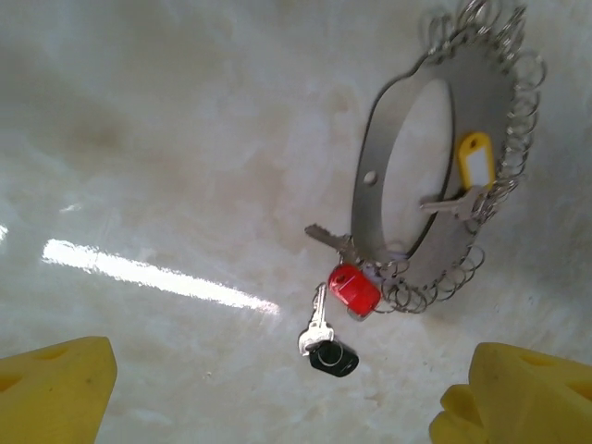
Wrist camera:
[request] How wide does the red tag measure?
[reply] ~0.8 in
